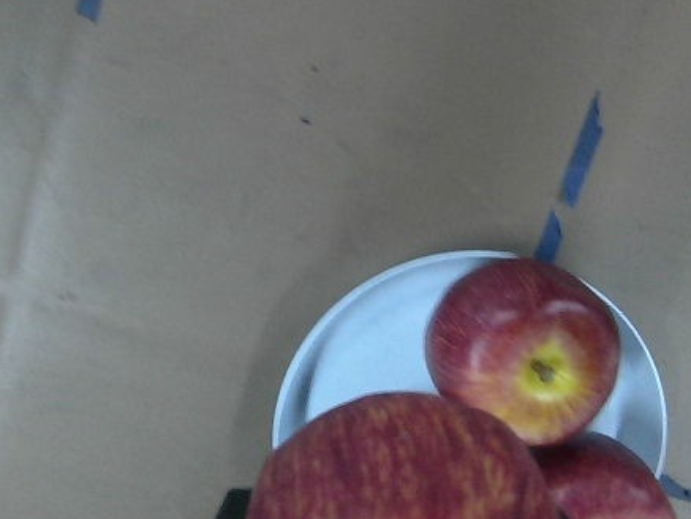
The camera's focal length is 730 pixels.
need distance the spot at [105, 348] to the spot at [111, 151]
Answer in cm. 9.5 cm
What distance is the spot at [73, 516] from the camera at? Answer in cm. 36.9 cm
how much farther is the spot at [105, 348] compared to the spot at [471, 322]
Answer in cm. 6.7 cm
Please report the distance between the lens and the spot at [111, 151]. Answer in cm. 33.7 cm
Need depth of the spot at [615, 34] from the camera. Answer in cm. 33.2 cm
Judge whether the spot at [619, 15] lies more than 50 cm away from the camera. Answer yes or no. no
